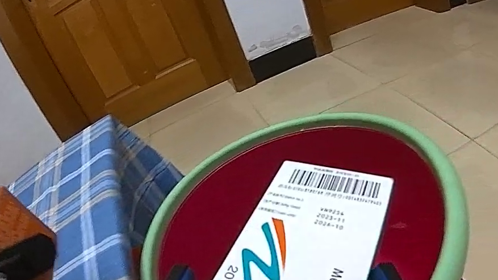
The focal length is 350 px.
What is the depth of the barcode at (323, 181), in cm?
13.6
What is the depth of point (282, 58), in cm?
165.1
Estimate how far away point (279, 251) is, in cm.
11.6
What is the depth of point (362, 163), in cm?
31.9
